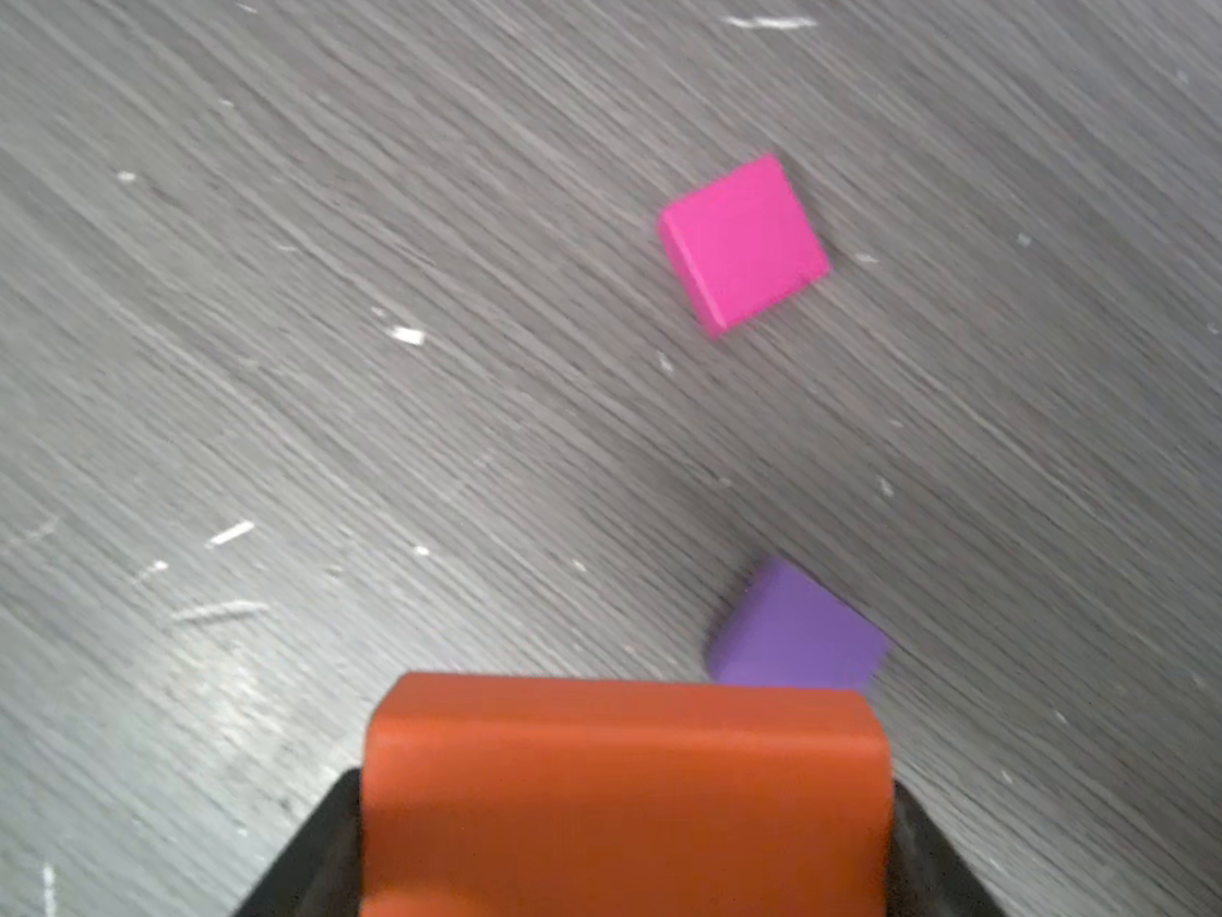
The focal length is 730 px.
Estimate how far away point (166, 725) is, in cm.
16.3
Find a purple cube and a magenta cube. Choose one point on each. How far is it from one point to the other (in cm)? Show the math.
Purple cube: pixel (800, 631), depth ~ 15.9 cm
Magenta cube: pixel (745, 243), depth ~ 16.4 cm
Difference in the image plane ~ 8.0 cm
Depth difference = 16.4 - 15.9 = 0.5 cm
Total distance = sqrt(difference in the image plane**2 + depth difference**2) = sqrt(8.0**2 + 0.5**2) = 8.0 cm
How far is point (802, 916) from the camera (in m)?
0.081
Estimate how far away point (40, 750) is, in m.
0.161
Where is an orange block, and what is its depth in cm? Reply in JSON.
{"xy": [624, 870], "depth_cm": 8.1}
